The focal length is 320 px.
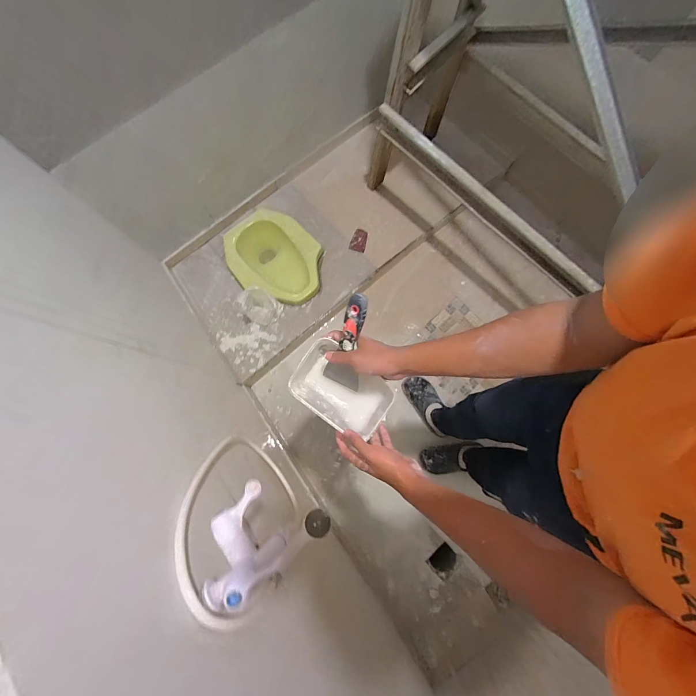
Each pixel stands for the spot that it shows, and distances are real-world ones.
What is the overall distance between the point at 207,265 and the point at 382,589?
1.466 metres

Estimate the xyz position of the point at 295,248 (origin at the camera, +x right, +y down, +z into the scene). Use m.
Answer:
(-0.224, -0.425, 1.369)

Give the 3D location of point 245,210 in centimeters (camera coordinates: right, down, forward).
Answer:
(-44.5, -60.0, 140.2)

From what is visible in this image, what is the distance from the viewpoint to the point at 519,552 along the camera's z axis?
1.273 feet

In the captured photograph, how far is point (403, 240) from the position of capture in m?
1.422

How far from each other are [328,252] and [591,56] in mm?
948

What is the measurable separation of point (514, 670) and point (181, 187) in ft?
6.357

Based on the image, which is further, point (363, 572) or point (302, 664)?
point (363, 572)

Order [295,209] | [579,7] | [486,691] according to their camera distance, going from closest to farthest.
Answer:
[579,7] → [486,691] → [295,209]

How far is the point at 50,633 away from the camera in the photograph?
14.47 inches

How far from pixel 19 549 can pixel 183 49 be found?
53.92 inches

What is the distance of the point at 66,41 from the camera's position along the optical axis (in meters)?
0.769

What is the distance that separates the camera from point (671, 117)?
3.563 ft

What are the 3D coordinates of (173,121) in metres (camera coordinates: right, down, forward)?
(-0.596, -0.773, 1.102)

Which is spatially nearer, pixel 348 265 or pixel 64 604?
pixel 64 604

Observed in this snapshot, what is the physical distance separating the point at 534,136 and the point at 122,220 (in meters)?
1.541

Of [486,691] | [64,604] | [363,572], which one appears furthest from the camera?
[363,572]

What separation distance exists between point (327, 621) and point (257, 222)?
1360mm

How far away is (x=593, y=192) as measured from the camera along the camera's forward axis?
1360mm

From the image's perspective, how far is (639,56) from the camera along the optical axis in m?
0.909

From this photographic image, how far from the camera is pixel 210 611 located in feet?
1.384

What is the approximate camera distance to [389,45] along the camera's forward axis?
114.4cm

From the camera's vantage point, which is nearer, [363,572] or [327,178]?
[363,572]
